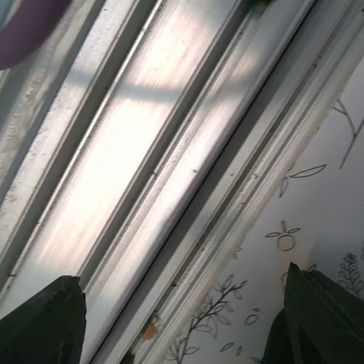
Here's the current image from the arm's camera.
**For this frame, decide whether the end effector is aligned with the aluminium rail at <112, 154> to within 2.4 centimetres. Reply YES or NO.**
NO

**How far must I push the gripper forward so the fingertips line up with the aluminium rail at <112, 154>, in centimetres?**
Around 4.6 centimetres to go.

